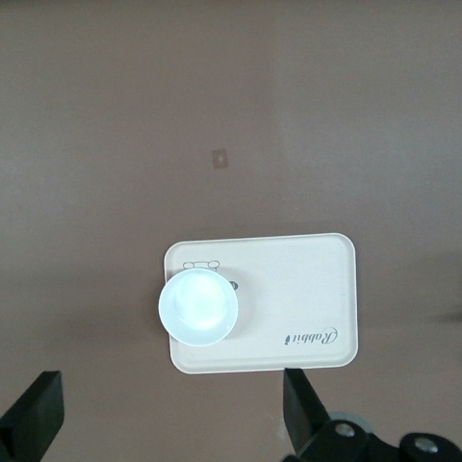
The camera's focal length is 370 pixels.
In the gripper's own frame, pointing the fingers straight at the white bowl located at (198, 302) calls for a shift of 1 cm right and 8 cm down.
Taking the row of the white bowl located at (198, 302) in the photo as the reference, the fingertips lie below it.
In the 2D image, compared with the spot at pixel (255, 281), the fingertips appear lower.
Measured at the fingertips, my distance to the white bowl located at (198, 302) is 44 cm.
